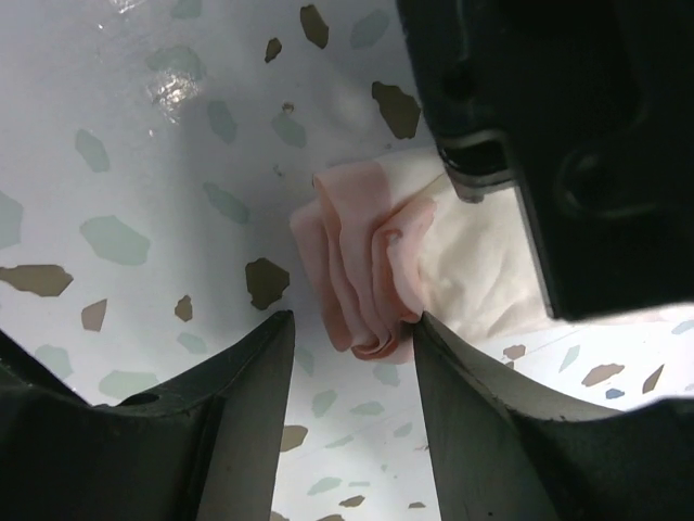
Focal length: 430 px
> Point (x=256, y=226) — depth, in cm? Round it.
13
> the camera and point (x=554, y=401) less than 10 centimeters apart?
Yes
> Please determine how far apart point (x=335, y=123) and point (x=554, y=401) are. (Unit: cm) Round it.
9
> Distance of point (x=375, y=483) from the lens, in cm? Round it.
21
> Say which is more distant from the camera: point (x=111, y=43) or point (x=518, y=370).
point (x=518, y=370)
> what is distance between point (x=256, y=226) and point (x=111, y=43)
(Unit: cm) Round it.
6
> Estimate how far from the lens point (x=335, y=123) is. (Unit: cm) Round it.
12
